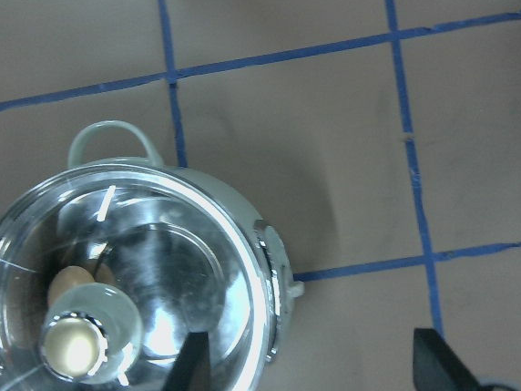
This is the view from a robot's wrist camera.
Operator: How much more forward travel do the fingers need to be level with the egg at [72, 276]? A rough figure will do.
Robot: About 23 cm along the axis.
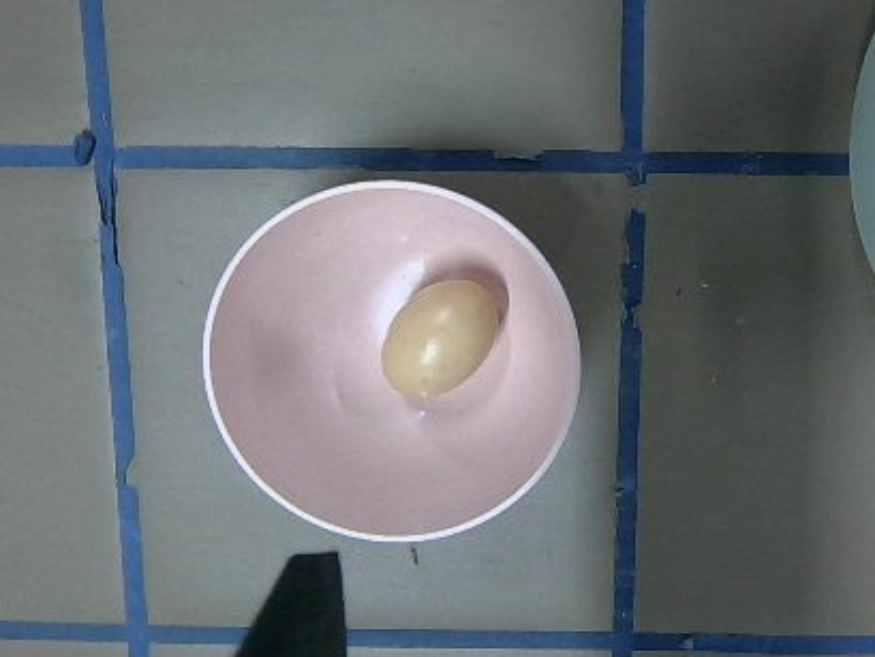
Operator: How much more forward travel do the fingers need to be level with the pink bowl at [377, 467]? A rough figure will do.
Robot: About 26 cm along the axis.
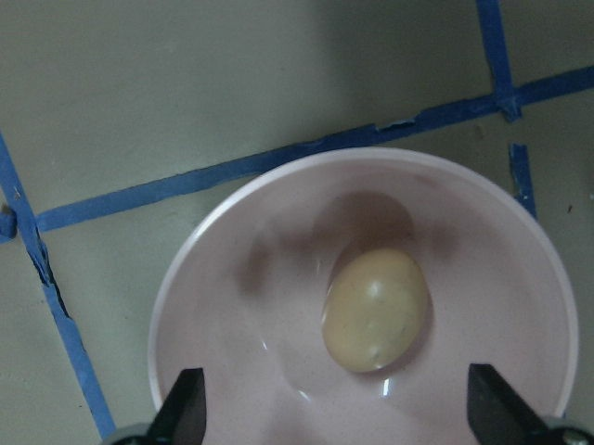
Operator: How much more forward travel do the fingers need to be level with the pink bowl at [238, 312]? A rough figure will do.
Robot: About 4 cm along the axis.
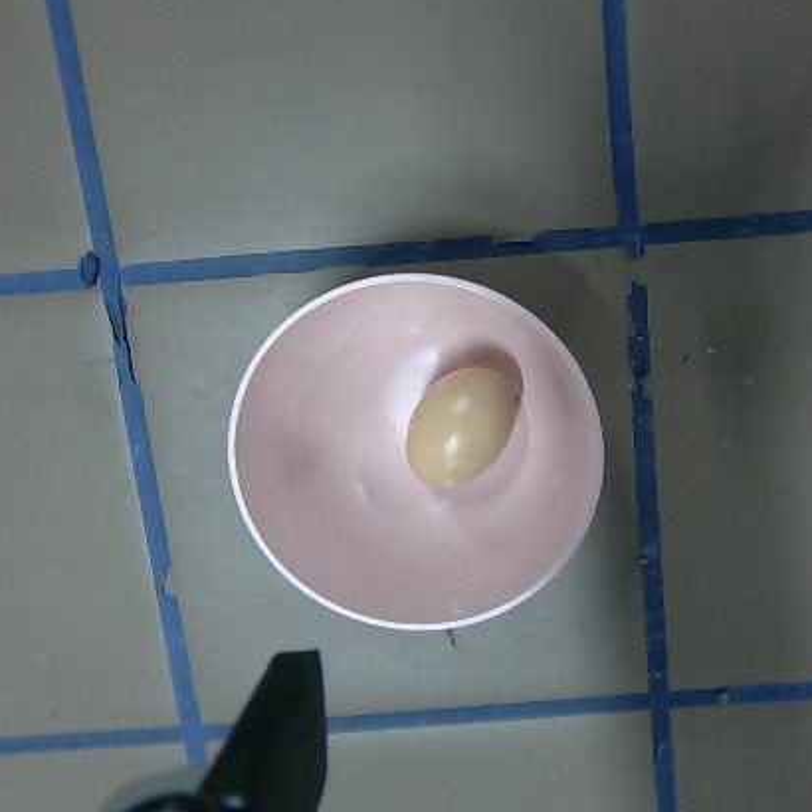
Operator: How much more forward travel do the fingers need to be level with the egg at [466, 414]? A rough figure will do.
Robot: About 22 cm along the axis.
